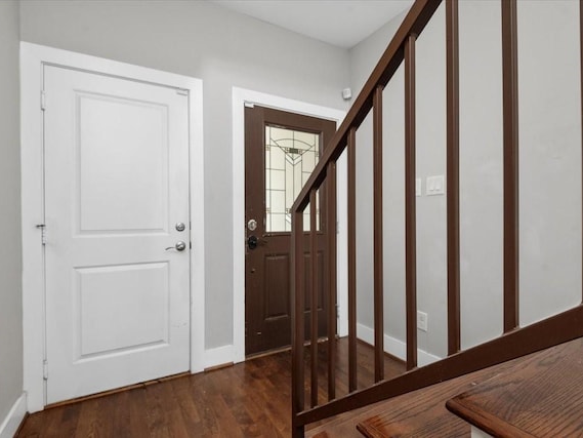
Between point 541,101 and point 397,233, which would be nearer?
point 541,101

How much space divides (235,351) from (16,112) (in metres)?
1.97

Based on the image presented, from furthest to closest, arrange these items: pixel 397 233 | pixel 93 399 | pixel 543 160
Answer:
1. pixel 397 233
2. pixel 93 399
3. pixel 543 160

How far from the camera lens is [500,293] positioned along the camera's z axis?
1846mm

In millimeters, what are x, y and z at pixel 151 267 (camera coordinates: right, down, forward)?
(-915, 315, 2176)

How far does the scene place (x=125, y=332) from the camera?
2100 millimetres

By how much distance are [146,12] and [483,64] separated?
2.15 metres

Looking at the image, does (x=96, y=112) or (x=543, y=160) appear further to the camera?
(x=96, y=112)

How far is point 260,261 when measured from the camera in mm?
2582

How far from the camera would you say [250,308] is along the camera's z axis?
2529 mm

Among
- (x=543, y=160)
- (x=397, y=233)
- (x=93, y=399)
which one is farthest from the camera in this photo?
(x=397, y=233)

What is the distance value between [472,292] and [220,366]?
1769 mm

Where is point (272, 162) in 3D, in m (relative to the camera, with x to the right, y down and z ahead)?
(-0.15, -0.45, 2.64)

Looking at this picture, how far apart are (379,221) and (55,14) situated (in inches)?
87.3

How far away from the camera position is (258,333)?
2.56m

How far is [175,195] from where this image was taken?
224cm

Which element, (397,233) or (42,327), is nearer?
(42,327)

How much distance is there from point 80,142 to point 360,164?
82.7 inches

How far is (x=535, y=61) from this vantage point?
1680 millimetres

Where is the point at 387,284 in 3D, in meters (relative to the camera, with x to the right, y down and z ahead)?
(0.77, 0.52, 2.59)

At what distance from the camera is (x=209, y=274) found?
2.36m

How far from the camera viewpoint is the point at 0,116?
1618mm

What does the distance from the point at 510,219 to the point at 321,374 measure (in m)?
1.99
